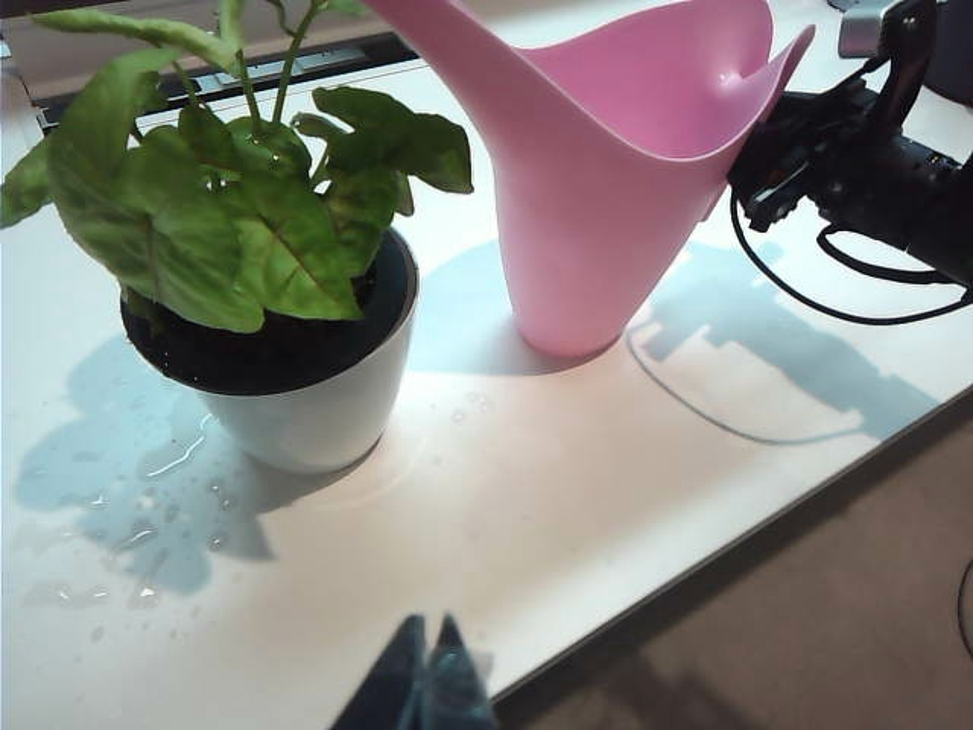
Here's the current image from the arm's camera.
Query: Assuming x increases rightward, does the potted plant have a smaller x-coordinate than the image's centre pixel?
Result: yes
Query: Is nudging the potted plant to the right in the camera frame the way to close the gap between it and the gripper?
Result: yes
